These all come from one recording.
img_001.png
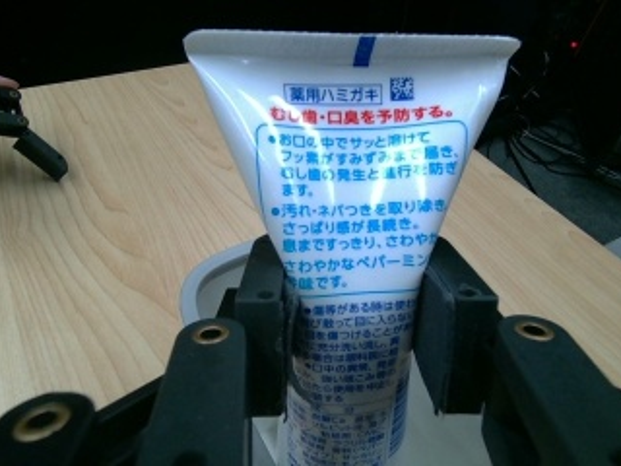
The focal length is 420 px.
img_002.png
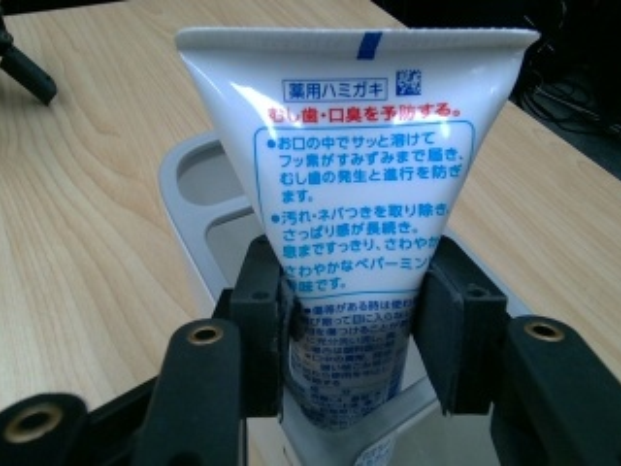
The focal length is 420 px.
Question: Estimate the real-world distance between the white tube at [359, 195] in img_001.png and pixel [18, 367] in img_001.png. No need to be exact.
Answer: approx 25 centimetres

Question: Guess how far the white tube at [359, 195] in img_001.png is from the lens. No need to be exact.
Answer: Depth: 8 centimetres.

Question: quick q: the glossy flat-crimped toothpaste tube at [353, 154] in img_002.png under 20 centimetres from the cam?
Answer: Yes.

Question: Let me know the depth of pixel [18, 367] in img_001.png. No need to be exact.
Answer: It's roughly 24 centimetres from the lens.

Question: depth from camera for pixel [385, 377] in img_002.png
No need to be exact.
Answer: Somewhere near 9 centimetres.

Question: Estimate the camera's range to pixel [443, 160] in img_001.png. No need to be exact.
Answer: Around 8 centimetres.

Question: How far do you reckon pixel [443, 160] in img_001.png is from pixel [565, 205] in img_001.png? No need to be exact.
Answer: 168 centimetres or so.

